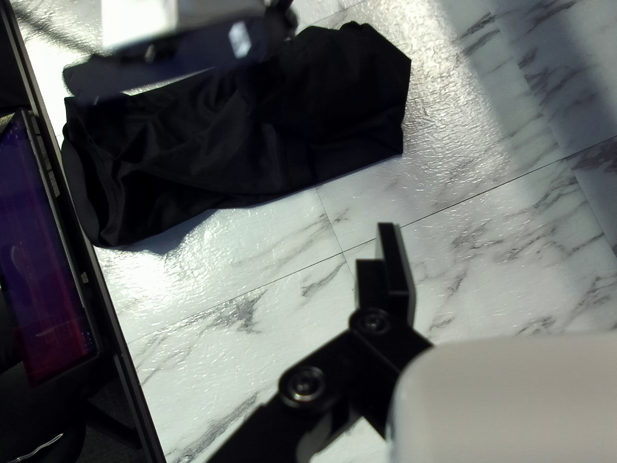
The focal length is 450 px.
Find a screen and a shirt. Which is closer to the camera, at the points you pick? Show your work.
Screen: at (34, 249), depth ≈ 63.7 cm
Shirt: at (253, 146), depth ≈ 57.2 cm
Compare the depths: 57.2 < 63.7
Closer: shirt
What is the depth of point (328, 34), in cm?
59.9
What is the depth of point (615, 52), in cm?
58.0
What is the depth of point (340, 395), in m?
0.10
